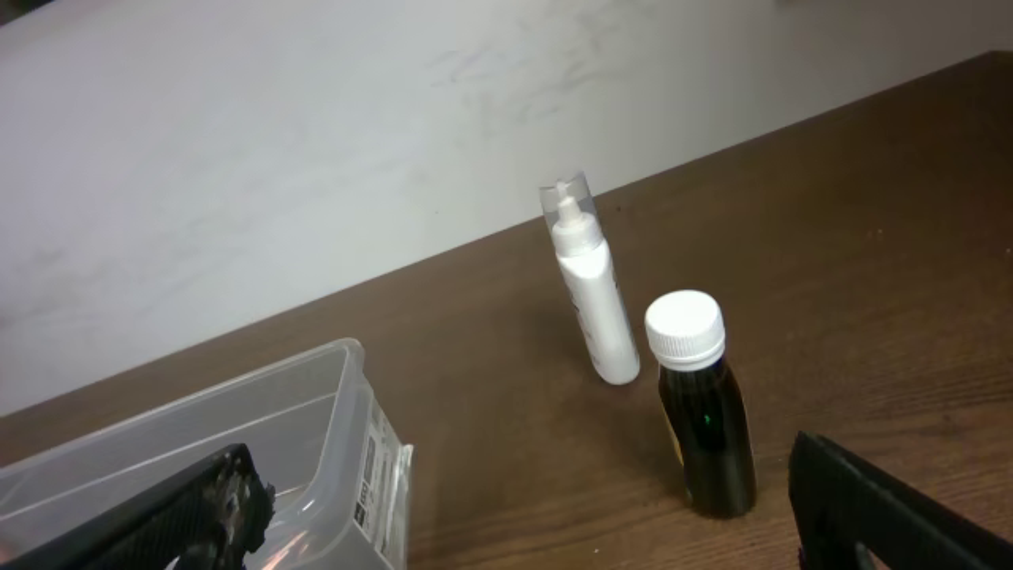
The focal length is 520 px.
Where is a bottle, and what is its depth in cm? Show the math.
Position in the image: (698, 387)
Endpoints: (666, 413), (740, 395)
Apparent span = sqrt((740 - 666)^2 + (413 - 395)^2) = 76 px
Actual span: about 3.1 cm
Distance = focal length * actual span / apparent span = 520 * 3.1 / 76 = 21.2 cm
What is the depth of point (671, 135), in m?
0.587
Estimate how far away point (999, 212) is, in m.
0.352
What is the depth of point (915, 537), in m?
0.061
